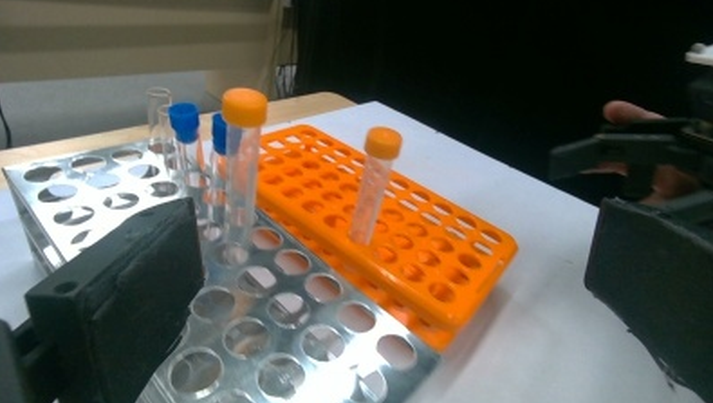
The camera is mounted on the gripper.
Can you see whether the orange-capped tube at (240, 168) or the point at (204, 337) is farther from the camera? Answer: the orange-capped tube at (240, 168)
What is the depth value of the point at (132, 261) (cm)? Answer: roughly 6.5 cm
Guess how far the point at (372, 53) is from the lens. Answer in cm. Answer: roughly 142.8 cm
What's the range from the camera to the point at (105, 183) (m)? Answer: roughly 0.228 m
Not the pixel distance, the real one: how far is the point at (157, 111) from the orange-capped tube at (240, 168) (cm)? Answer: roughly 9.3 cm
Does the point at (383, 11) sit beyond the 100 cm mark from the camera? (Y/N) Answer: Y
